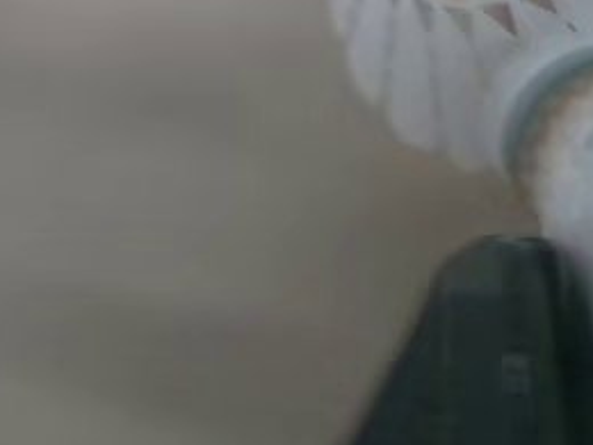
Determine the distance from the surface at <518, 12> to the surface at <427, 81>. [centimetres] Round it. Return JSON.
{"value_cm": 2}
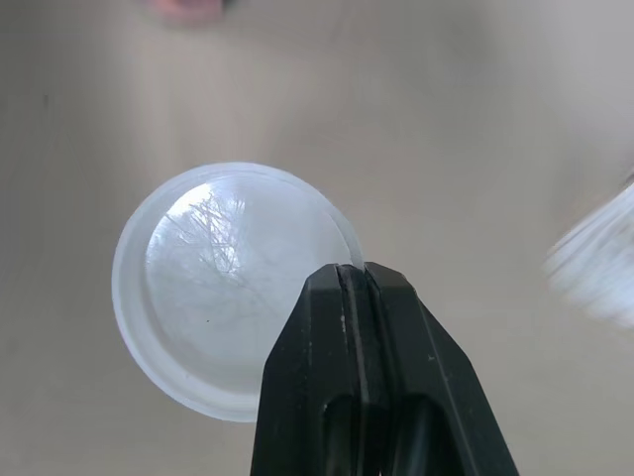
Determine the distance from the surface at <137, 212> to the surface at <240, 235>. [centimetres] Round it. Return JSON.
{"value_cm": 3}
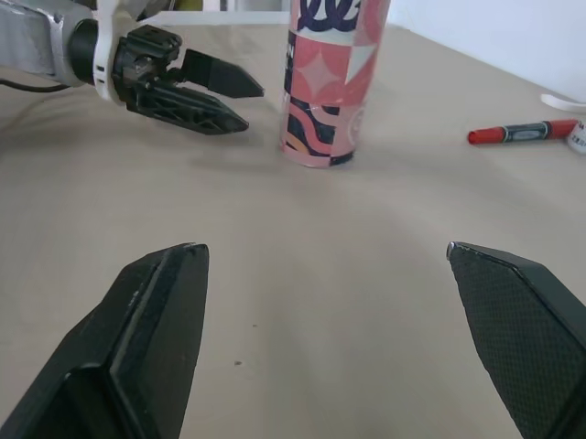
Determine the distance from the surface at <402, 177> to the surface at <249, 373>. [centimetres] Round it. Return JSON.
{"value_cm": 21}
